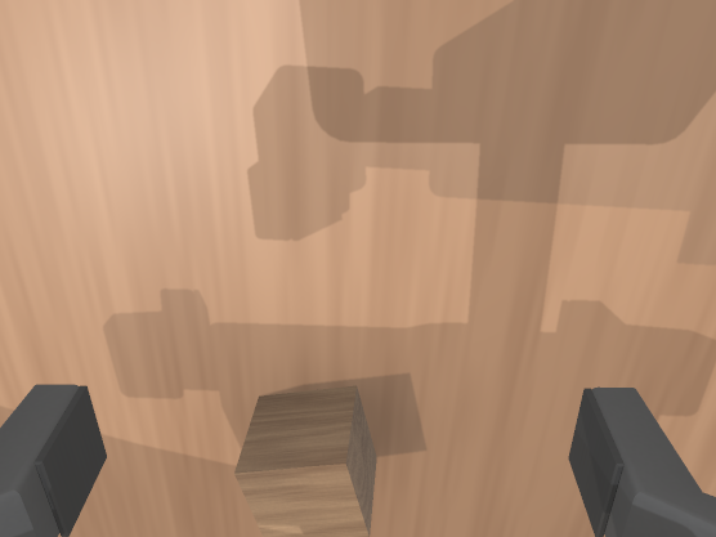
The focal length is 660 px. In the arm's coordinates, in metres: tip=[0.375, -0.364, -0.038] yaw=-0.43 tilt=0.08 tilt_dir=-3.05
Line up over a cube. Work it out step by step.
Cube: at (309, 466)
Where the gripper would land: (363, 267)
Error right in the picture ≈ -0.011 m
Error up in the picture ≈ -0.043 m
Picture right, in the arm's axes = (cos(yaw), sin(yaw)) = (cos(-0.43), sin(-0.43)) = (0.909, -0.417)
Picture up, in the arm's axes = (-sin(yaw), cos(yaw)) = (0.417, 0.909)
Move = error right · picture right + error up · picture up = -0.011 · (0.909, -0.417) + (-0.043) · (0.417, 0.909) = (-0.028, -0.034) m
New position = tip + move = (0.375, -0.364) + (-0.028, -0.034) = (0.347, -0.398) m
Length of the move = √((-0.028)² + (-0.034)²) = 0.044 m
Lined up before the move (within 0.02 m)? 0.044 ≥ 0.02, so no
